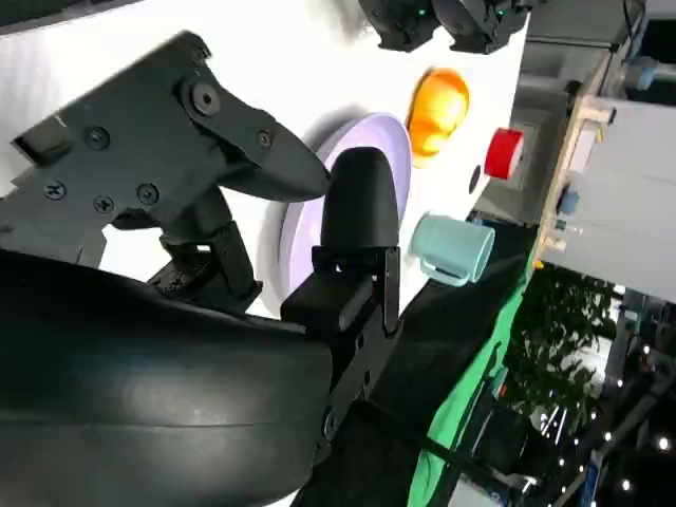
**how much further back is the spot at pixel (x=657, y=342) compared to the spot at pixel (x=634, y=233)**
~2.07 m

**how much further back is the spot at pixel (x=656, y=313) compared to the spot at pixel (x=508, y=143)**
~3.37 m

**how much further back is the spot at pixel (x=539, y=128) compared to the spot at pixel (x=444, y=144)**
~1.52 m

